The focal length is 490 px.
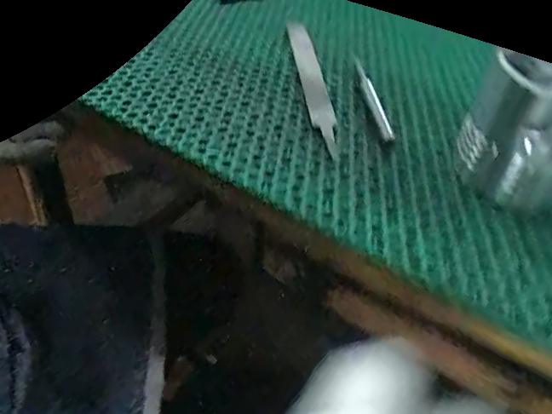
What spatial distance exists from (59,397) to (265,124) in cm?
26.7

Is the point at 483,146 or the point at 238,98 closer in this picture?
the point at 483,146

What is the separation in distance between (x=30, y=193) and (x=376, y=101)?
29.3 centimetres

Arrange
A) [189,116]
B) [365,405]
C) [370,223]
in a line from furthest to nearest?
[189,116] > [370,223] > [365,405]

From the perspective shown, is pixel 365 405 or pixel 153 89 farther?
pixel 153 89

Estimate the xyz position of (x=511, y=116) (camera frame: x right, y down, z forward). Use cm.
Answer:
(13.9, -5.4, 29.0)

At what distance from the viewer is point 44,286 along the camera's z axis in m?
0.402

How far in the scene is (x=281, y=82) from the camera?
1.375 feet

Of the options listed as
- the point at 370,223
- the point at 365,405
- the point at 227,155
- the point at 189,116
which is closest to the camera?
the point at 365,405

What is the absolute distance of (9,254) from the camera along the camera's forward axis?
397 millimetres

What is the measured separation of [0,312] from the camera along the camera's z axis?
15.21 inches

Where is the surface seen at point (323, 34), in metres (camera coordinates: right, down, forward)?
(0.047, -0.173, 0.492)

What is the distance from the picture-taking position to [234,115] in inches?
15.00

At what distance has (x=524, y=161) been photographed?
0.293 m

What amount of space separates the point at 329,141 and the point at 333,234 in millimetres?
87

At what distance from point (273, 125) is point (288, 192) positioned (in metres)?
0.076

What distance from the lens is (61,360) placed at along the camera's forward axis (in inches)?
15.48

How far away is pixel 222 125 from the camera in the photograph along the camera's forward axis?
37.0 centimetres

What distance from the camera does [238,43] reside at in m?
0.470

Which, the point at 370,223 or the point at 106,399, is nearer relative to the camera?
the point at 370,223

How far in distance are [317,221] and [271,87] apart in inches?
6.40

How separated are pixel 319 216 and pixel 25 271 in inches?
10.00

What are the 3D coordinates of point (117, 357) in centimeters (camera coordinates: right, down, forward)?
(-13.0, 12.4, 40.3)
